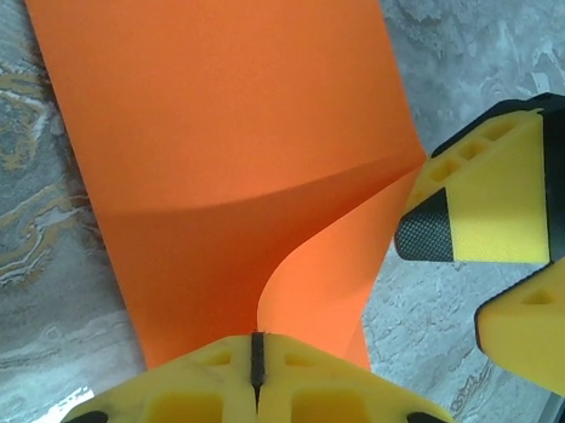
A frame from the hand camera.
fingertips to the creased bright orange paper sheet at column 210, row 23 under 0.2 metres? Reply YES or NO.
YES.
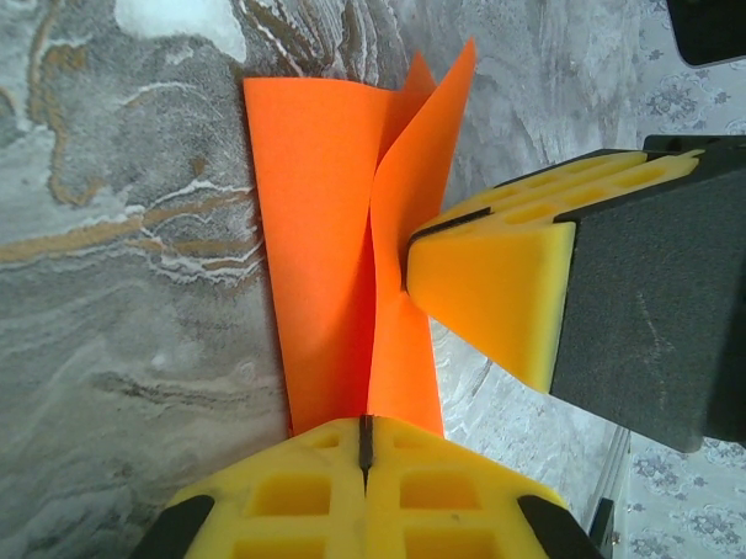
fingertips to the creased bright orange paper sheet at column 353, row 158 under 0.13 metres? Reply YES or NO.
YES.
